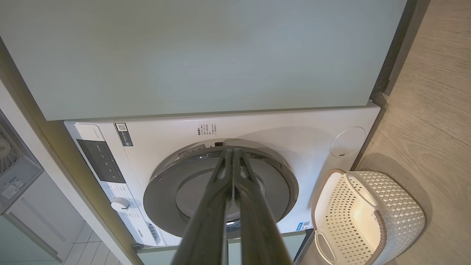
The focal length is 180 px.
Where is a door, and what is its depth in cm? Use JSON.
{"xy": [176, 191], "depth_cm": 52.7}
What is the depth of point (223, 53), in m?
0.345
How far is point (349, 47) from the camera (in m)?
0.369
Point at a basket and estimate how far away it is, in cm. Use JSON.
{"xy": [397, 205], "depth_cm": 38.1}
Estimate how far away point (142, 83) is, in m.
0.354
